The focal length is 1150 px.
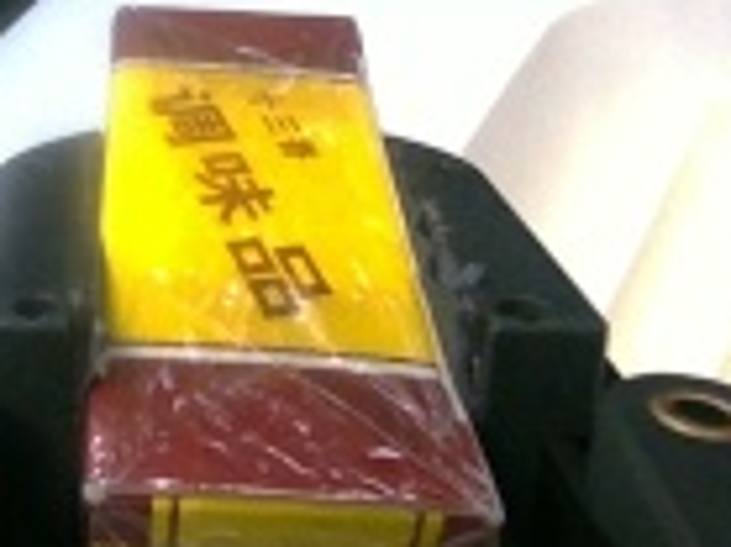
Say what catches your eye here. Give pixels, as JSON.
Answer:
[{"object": "carton", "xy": [270, 318]}]

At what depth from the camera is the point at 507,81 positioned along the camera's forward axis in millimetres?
321

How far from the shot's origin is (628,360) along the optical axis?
29.1 cm

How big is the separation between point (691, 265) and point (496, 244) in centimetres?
23.1

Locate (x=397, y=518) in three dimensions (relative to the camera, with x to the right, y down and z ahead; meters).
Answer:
(0.001, 0.014, 0.069)

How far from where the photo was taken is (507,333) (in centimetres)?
8.2

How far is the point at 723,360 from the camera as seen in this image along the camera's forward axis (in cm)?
28.0

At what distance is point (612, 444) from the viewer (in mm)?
76

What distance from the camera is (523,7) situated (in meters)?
0.515

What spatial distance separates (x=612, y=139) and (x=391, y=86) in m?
0.163

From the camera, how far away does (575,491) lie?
0.264ft

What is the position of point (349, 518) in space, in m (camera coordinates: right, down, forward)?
(-0.001, 0.014, 0.069)

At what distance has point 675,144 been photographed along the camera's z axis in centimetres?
34.2
